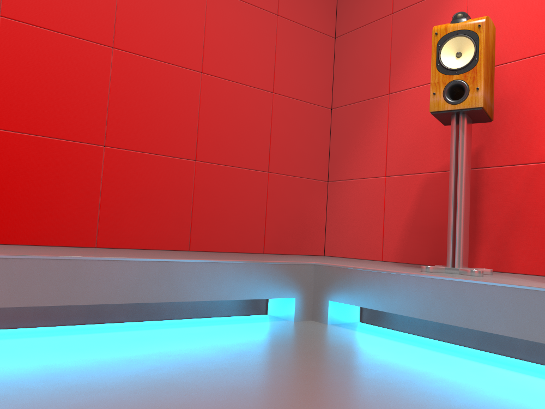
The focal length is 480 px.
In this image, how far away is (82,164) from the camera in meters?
2.32

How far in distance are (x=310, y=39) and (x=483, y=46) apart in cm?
153

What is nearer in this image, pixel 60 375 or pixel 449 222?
pixel 60 375

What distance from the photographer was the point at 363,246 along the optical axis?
2.96 metres

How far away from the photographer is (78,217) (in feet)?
7.55

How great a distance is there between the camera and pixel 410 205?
270 centimetres

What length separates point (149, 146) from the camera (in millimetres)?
2523

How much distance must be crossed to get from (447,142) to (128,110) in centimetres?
166

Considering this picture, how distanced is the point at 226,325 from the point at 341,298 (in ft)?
1.57

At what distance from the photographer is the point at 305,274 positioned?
82.3 inches

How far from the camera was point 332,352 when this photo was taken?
1.53 metres

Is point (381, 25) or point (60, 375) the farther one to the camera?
point (381, 25)

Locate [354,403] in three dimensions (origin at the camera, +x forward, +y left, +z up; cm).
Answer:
(105, -18, -43)

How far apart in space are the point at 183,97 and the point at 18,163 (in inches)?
35.6

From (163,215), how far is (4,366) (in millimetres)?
1434

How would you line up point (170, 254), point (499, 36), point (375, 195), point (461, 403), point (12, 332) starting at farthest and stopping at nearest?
1. point (375, 195)
2. point (499, 36)
3. point (170, 254)
4. point (12, 332)
5. point (461, 403)

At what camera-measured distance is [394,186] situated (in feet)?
9.20

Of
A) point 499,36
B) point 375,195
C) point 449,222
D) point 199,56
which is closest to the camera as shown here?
point 449,222

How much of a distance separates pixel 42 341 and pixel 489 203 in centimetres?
199

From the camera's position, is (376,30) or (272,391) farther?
(376,30)

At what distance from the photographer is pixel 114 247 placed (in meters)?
2.40

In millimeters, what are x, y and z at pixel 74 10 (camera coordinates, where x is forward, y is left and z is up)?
(2315, 947, 929)

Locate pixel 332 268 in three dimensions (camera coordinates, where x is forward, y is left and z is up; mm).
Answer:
(2033, -251, -267)
